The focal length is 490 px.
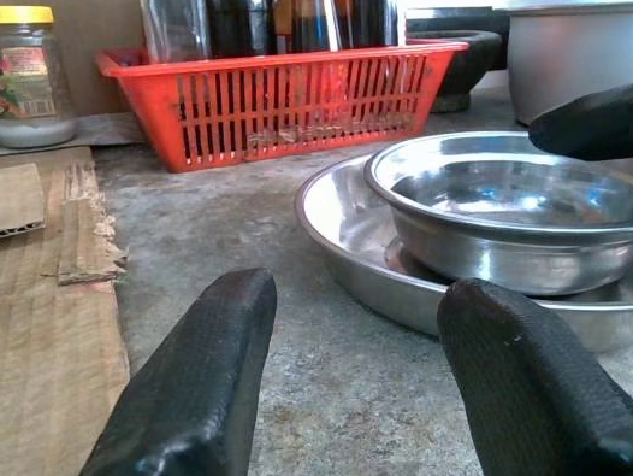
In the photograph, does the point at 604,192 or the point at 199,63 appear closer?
the point at 604,192

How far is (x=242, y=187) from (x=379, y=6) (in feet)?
0.72

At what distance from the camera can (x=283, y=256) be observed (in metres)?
0.26

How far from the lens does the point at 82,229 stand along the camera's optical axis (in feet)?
0.89

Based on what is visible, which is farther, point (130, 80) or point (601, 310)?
point (130, 80)

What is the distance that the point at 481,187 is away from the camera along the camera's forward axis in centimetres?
27.1

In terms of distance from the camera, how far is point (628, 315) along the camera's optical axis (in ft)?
0.47

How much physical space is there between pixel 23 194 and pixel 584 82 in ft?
1.52

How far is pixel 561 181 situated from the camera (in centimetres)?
25.5

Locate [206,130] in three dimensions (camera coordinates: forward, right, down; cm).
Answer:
(39.4, -8.8, -8.5)

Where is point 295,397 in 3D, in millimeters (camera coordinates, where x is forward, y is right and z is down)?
(163, -7, 53)

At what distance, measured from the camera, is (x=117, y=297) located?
0.23 metres

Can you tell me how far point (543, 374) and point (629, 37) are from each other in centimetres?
44.8

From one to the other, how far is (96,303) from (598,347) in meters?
0.19

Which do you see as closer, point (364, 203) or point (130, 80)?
point (364, 203)

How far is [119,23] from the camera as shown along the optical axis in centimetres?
53.7

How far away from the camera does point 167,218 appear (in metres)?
0.32

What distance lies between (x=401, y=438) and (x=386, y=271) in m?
0.05

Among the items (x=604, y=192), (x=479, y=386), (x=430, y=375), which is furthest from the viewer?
(x=604, y=192)

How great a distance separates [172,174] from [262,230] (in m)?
0.15

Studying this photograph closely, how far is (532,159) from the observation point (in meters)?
0.26

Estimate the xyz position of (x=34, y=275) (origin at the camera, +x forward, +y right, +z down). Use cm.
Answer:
(23.2, -13.3, 1.8)

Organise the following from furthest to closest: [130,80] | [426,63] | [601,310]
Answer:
[426,63] → [130,80] → [601,310]
